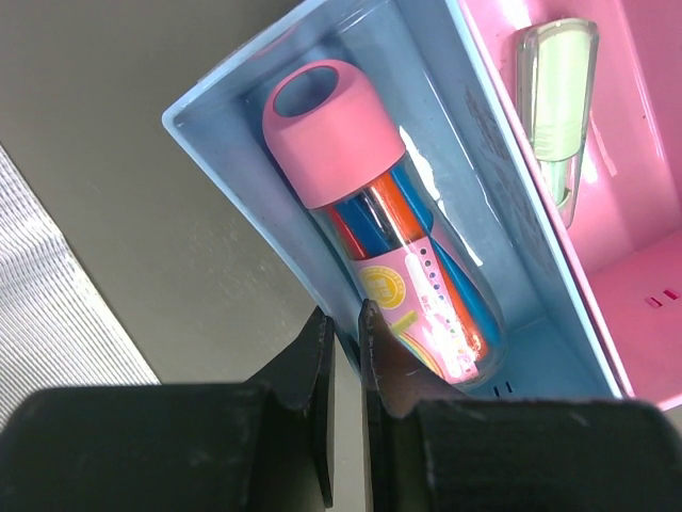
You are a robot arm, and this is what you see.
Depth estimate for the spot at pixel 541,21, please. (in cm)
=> 15.4 cm
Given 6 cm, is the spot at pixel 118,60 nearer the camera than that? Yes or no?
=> no
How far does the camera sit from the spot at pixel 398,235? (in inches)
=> 5.3 in
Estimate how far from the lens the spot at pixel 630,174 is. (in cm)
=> 17.8 cm
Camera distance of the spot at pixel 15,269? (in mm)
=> 191 mm
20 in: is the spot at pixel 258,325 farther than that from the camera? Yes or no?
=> no
